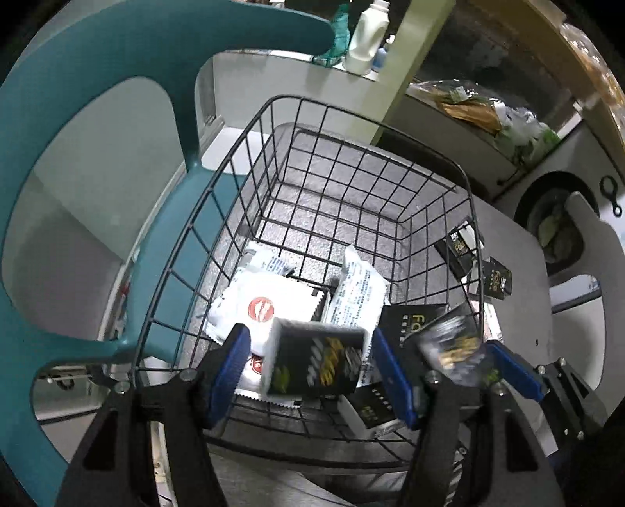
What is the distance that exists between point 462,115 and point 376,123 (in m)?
0.808

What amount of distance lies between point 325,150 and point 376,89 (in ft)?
1.480

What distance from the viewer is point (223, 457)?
0.165 meters

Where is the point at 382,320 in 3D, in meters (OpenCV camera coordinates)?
(0.060, 0.047, 0.192)

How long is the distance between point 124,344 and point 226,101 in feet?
3.159

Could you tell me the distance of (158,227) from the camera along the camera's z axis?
0.921 ft

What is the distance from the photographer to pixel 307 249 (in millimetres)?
262

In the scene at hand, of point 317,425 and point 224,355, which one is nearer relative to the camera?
point 224,355

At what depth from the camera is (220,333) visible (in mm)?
170

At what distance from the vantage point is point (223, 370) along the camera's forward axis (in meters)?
0.081

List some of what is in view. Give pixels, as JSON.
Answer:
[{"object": "black wire basket", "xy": [296, 99]}, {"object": "blurred black box", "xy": [316, 362]}, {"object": "teal chair", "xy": [78, 78]}]

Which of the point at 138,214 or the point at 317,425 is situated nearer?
the point at 317,425

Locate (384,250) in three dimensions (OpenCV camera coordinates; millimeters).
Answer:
(90, -18, 283)

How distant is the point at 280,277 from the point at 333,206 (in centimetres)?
14.2

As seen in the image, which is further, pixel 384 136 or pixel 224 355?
pixel 384 136

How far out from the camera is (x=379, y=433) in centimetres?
12.3

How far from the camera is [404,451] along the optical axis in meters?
0.199

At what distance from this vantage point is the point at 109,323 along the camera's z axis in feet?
1.865
